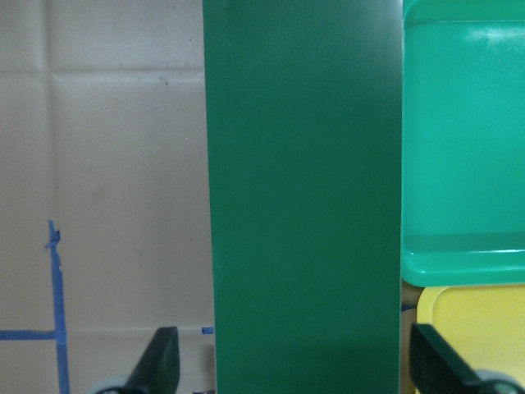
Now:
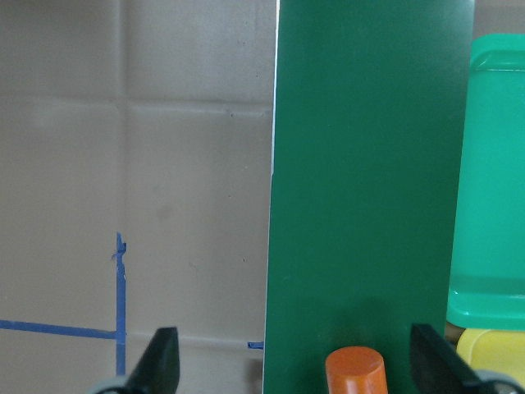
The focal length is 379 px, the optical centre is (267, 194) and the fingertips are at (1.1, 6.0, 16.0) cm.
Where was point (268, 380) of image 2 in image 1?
[222, 371]
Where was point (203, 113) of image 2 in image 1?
[136, 83]
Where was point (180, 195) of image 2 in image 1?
[115, 174]
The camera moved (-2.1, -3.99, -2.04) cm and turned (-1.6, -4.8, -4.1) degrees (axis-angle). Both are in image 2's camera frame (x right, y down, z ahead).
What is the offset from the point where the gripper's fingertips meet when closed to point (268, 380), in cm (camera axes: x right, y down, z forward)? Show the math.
Match in image 1: (222, 371)
Lens distortion: small
Corrected for the turn = (222, 371) rotated by (1.6, 4.8, 4.1) degrees = (242, 355)
Shift in x = 242 - 268 = -26 px
Pixels from centre = 242 - 267 = -25 px
Depth = (focal length · move right - pixels from centre · move ahead) / shift = (379 · (-2.1) - (-25) · (-2.04)) / (-26) = (-795.9 - 51) / (-26) = -846.9 / (-26) = 32.6 cm
Right of the camera = (x - centre x) · depth / focal length = (268 - 267) · 32.6 / 379 = 0.1 cm
Down from the camera = (y - centre y) · depth / focal length = (380 - 194) · 32.6 / 379 = 16.0 cm
Offset = (right, down, depth) - fingertips = (0.1, 16.0, 32.6) - (1.1, 6.0, 16.0) = (-1.0, 10.0, 16.6) cm
Between the fingers? no
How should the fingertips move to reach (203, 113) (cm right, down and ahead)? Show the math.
Match in image 1: (136, 83)
Lens distortion: small
Corrected for the turn = (136, 83) rotated by (1.6, 4.8, 4.1) degrees = (178, 66)
Shift in y = 66 - 113 = -47 px
Pixels from centre = 66 - 194 = -128 px
Depth = (focal length · move down - pixels from centre · move ahead) / shift = (379 · (-3.99) - (-128) · (-2.04)) / (-47) = (-1512.21 - 261.12) / (-47) = -1773.33 / (-47) = 37.7 cm
Right of the camera = (x - centre x) · depth / focal length = (203 - 267) · 37.7 / 379 = -6.4 cm
Down from the camera = (y - centre y) · depth / focal length = (113 - 194) · 37.7 / 379 = -8.1 cm
Offset = (right, down, depth) - fingertips = (-6.4, -8.1, 37.7) - (1.1, 6.0, 16.0) = (-7.5, -14.1, 21.7) cm
Between the fingers? no
